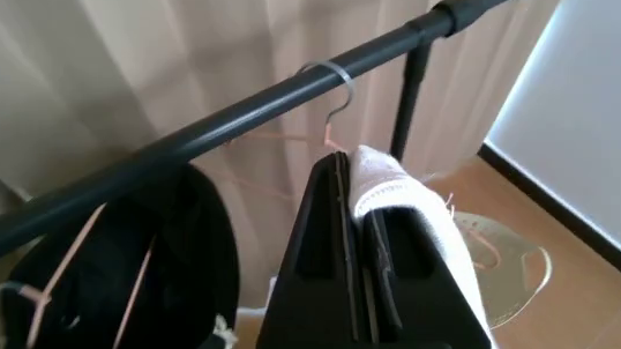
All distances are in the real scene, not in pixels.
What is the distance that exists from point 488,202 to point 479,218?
1.519 feet

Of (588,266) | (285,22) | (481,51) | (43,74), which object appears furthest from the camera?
(588,266)

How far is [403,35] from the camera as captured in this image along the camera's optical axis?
34.0cm

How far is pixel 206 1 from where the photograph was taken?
1.802 ft

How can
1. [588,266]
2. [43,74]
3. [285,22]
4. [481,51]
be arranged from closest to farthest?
1. [43,74]
2. [285,22]
3. [481,51]
4. [588,266]

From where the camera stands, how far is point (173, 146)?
0.236 metres

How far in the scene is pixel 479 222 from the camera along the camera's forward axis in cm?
128.9

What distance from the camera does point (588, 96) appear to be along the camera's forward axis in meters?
1.275

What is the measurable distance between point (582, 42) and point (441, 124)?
50.6cm

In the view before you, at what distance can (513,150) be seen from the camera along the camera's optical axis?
166.1 centimetres

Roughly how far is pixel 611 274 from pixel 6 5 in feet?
6.297

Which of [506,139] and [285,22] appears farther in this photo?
[506,139]

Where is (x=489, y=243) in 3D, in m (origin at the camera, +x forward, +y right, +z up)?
(1.293, 0.622, -0.239)

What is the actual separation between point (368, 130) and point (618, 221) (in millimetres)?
1131

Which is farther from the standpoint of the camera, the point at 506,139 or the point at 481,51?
the point at 506,139

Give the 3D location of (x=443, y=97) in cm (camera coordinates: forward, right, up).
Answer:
(118.0, 41.6, 24.0)

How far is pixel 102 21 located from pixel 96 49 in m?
0.038

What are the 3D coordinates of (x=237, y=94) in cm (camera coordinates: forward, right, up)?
(70.0, -13.4, 14.6)

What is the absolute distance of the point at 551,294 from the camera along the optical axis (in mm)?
1414

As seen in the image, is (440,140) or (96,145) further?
(440,140)

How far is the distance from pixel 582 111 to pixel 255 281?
1.296 meters

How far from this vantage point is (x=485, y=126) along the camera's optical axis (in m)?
1.605

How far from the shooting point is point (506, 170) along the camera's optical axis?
1.740m
